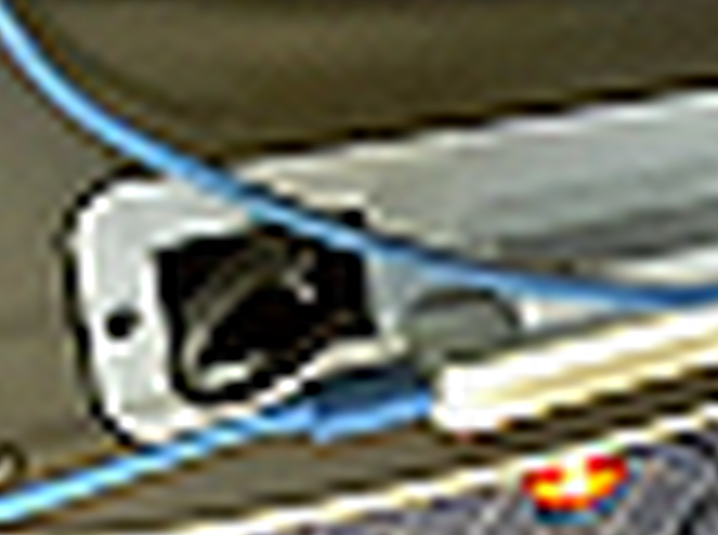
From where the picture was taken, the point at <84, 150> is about twenty-two centimetres away.
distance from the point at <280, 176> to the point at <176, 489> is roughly seven centimetres
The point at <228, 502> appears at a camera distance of twenty-five centimetres.
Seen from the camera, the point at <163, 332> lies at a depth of twenty-three centimetres.
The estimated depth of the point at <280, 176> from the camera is twenty-three centimetres.
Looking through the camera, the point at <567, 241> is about twenty-four centimetres away.
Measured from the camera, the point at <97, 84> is twenty-one centimetres away.
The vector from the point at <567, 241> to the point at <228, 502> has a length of nine centimetres.
